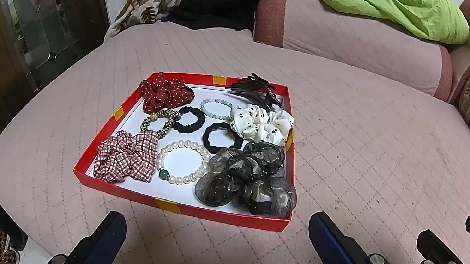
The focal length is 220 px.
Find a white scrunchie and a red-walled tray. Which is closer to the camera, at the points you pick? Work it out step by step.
White scrunchie: at (254, 124), depth ≈ 28.4 cm
Red-walled tray: at (118, 121), depth ≈ 32.1 cm
Comparison: 28.4 < 32.1
Answer: white scrunchie
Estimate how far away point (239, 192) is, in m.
0.20
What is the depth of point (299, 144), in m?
0.31
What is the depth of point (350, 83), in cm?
45.6
